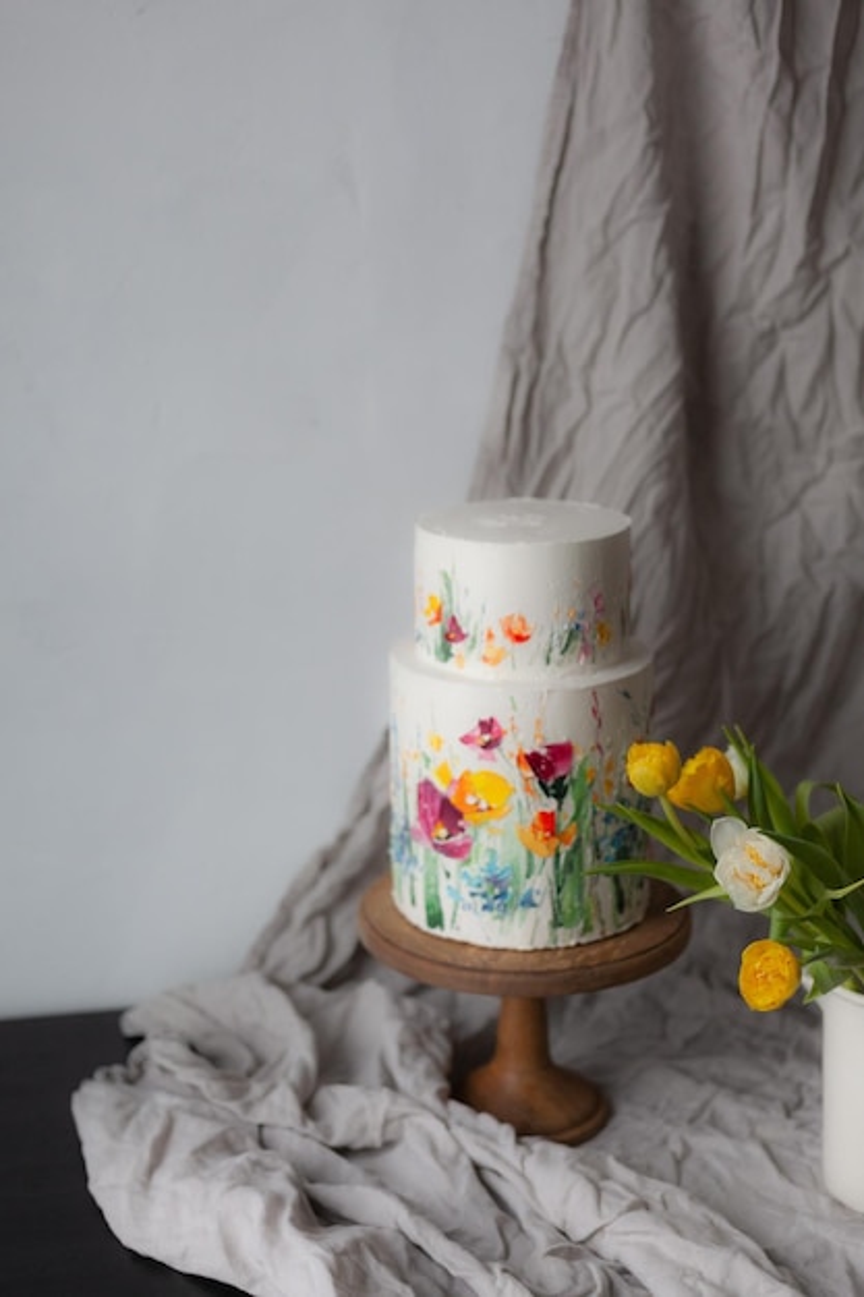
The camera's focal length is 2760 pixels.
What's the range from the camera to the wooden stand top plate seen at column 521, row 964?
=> It's about 5.6 feet away.
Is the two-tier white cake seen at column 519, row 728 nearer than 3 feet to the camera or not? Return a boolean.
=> False
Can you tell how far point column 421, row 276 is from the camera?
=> Around 6.2 feet.
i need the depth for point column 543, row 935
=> It's 5.7 feet away.
